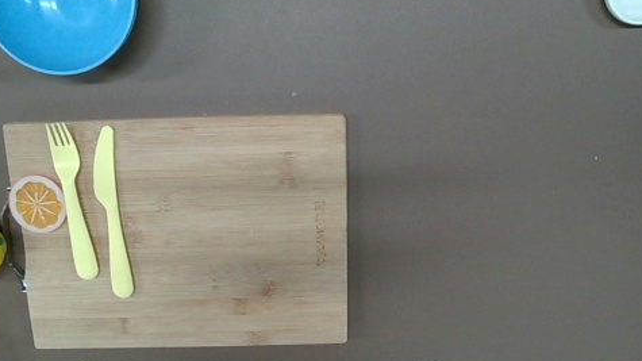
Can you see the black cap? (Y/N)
N
